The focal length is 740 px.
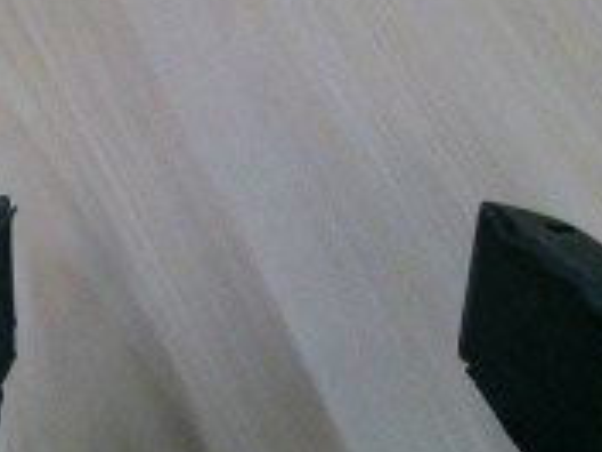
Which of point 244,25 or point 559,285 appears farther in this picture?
point 244,25

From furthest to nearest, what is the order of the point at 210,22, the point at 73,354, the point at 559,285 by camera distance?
the point at 210,22 → the point at 73,354 → the point at 559,285

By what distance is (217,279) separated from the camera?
0.14 meters

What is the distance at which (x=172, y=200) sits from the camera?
14.7 centimetres

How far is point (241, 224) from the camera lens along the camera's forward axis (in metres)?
0.15

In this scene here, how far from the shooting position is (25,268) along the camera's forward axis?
0.447ft

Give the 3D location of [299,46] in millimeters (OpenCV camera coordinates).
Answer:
(-1, -40, 166)

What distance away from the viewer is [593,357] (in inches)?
3.14

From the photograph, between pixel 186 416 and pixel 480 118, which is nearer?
pixel 186 416

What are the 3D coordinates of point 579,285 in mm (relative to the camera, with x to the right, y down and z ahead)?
(27, 6, 81)

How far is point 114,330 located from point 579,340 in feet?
0.27

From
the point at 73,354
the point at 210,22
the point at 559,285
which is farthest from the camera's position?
the point at 210,22

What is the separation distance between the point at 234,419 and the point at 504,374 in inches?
2.21

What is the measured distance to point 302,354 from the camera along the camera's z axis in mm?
142

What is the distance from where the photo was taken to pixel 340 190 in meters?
0.16

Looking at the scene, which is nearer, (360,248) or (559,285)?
(559,285)

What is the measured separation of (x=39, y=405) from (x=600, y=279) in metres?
0.09

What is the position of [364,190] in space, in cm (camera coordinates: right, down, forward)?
(1.2, -0.7, 15.7)

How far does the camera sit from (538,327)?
0.09m

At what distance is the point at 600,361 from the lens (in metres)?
0.08

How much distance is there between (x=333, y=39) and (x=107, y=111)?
53mm

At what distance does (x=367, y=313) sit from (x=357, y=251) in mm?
12
